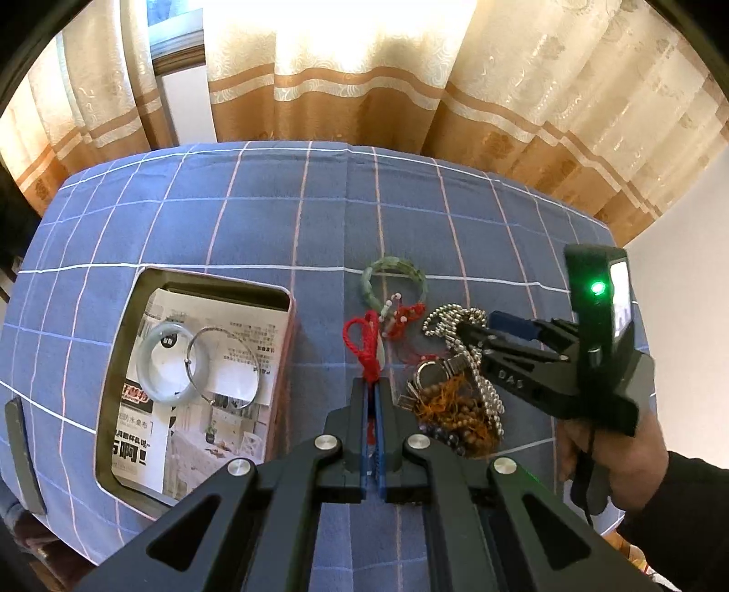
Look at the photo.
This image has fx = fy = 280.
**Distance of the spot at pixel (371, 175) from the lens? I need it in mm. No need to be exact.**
322mm

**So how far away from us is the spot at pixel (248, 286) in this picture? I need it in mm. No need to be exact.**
202mm

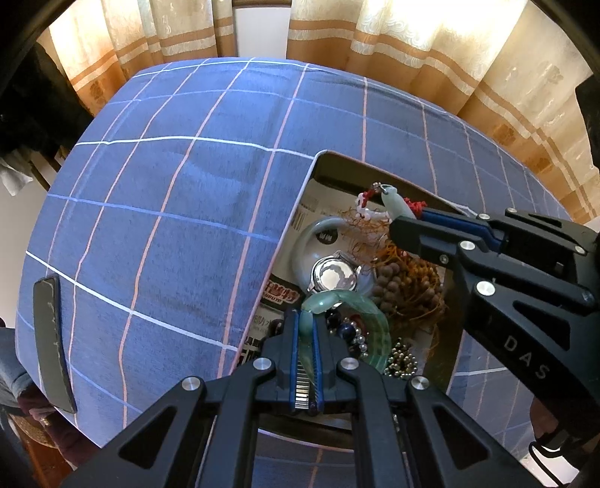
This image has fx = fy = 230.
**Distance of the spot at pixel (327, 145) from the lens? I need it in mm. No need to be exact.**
220mm

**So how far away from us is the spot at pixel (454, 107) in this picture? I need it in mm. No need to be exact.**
485mm

